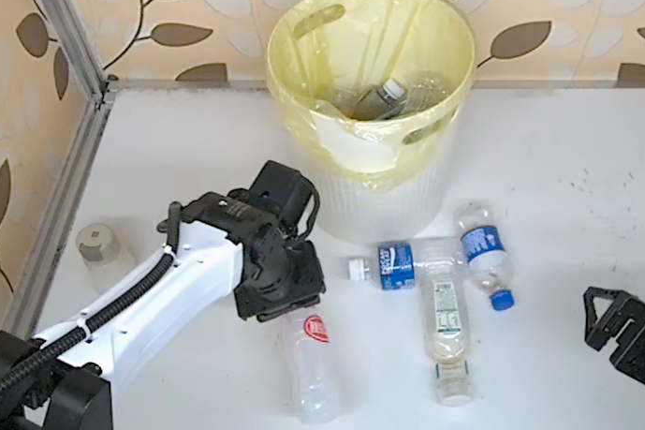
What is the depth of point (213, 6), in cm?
112.9
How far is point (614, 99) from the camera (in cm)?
122.7
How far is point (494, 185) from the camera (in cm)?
108.8
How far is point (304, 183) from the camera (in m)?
0.723
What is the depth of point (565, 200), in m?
1.080
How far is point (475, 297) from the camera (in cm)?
96.4
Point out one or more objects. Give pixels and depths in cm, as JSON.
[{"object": "small bottle blue cap", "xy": [484, 249], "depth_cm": 95.5}]
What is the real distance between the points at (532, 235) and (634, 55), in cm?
41.1
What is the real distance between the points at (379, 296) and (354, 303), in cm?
3.6
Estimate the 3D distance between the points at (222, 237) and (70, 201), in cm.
61.8
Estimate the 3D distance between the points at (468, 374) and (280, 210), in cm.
36.2
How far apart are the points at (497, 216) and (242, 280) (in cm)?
50.1
